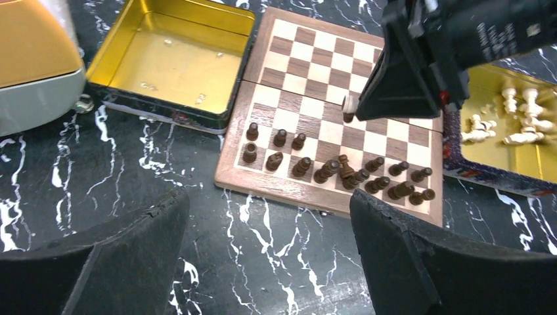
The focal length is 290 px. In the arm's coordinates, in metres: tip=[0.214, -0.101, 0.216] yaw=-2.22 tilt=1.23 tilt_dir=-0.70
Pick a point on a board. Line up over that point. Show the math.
Board: pixel (314, 57)
Going straight down, the gripper lands at: (245, 233)
Offset right in the image ≈ 0.087 m
Offset up in the image ≈ 0.246 m
Image right, in the arm's axes = (cos(yaw), sin(yaw)) = (cos(-2.22), sin(-2.22)) = (-0.605, -0.797)
Image up, in the arm's axes = (-sin(yaw), cos(yaw)) = (0.797, -0.605)
Move = offset right × image right + offset up × image up = 0.087 × (-0.605, -0.797) + 0.246 × (0.797, -0.605) = (0.143, -0.218) m
Target = tip + move = (0.214, -0.101) + (0.143, -0.218) = (0.357, -0.319) m
Length of the move = √(0.143² + (-0.218)²) = 0.261 m
Lined up already (within 0.02 m)? 0.261 ≥ 0.02, so no
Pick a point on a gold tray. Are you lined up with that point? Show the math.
Gold tray: pixel (169, 56)
Going straight down, the gripper lands at: (245, 233)
Offset right in the image ≈ -0.119 m
Offset up in the image ≈ 0.243 m
Image right, in the arm's axes = (cos(yaw), sin(yaw)) = (cos(-2.22), sin(-2.22)) = (-0.605, -0.797)
Image up, in the arm's axes = (-sin(yaw), cos(yaw)) = (0.797, -0.605)
Move = offset right × image right + offset up × image up = -0.119 × (-0.605, -0.797) + 0.243 × (0.797, -0.605) = (0.266, -0.052) m
Target = tip + move = (0.214, -0.101) + (0.266, -0.052) = (0.480, -0.153) m
Length of the move = √(0.266² + (-0.052)²) = 0.271 m
Lined up (within 0.02 m)? 0.271 ≥ 0.02, so no
